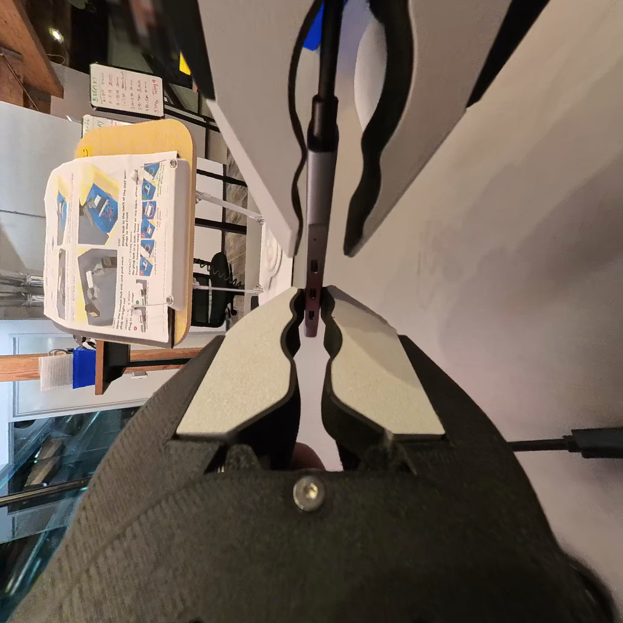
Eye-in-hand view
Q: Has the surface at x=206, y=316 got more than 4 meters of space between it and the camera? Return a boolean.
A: false
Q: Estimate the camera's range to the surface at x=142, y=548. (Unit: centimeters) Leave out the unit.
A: 4.2
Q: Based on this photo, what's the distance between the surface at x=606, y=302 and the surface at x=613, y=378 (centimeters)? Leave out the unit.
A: 3.5
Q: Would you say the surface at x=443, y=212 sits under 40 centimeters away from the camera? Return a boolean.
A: true
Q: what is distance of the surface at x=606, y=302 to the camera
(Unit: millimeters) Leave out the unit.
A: 122
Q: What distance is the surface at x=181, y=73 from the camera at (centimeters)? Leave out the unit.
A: 228.4
